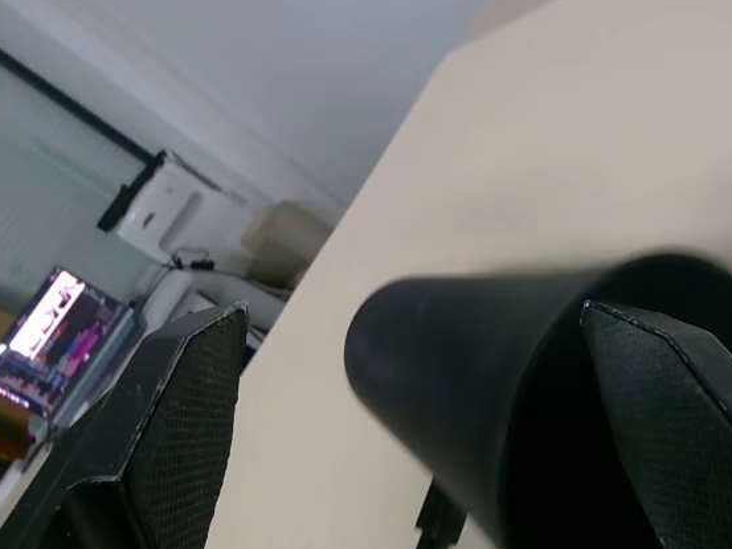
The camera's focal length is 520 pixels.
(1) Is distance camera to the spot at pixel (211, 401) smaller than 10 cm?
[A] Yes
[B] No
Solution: [A]
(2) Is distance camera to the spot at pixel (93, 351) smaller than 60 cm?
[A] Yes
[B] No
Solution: [B]
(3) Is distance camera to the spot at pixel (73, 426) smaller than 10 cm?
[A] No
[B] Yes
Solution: [B]
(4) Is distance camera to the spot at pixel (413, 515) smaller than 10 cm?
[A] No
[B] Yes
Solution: [A]
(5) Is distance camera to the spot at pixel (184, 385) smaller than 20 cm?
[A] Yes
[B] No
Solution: [A]
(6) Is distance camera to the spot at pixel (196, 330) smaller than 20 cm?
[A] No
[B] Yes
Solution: [B]
